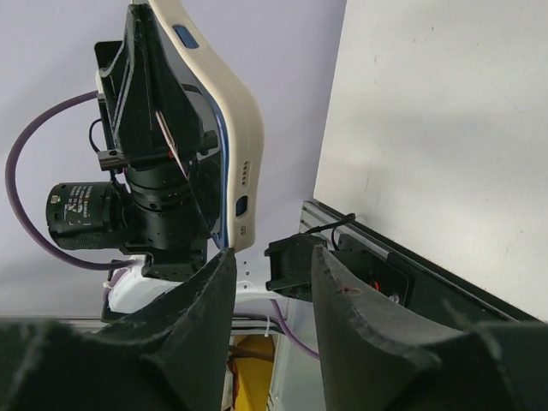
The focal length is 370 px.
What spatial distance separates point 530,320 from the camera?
0.291 m

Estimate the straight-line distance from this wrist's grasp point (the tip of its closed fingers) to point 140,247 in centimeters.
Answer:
22.2

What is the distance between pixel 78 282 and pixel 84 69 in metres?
0.393

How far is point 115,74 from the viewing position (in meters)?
0.245

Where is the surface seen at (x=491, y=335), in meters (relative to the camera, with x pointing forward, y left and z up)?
(0.033, -0.020, -0.012)

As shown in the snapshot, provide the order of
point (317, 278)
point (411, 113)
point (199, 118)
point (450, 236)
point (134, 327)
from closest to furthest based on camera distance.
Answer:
point (134, 327) → point (317, 278) → point (199, 118) → point (450, 236) → point (411, 113)

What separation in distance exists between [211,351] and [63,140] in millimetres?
692

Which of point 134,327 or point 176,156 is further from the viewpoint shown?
point 176,156

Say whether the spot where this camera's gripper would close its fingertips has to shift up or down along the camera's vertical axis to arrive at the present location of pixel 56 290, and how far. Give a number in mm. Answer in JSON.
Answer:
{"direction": "down", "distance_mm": 145}

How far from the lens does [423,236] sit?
42.3cm

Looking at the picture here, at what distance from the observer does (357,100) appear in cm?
61.2

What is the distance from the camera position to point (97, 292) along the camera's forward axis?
72.7 cm

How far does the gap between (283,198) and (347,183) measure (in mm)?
199

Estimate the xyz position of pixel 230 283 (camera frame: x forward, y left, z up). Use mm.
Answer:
(122, 14, -26)

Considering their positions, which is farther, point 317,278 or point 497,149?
point 497,149

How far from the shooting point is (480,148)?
1.171ft

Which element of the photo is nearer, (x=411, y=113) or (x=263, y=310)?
(x=411, y=113)

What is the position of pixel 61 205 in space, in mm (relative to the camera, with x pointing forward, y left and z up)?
(299, 172, 0)

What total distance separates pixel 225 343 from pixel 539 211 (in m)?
0.296

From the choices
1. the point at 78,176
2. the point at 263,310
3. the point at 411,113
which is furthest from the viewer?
the point at 263,310

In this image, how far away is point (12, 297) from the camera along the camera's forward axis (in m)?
0.692

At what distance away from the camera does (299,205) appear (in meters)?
0.797

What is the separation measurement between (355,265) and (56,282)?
0.568 metres

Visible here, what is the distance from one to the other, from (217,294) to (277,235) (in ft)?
2.305

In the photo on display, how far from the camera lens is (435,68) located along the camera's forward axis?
0.434 metres

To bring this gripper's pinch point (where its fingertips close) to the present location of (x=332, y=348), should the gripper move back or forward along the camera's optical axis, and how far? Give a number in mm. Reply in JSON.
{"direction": "back", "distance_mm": 62}

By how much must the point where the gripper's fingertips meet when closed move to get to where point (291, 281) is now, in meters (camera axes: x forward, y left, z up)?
(0.320, -0.022, -0.077)
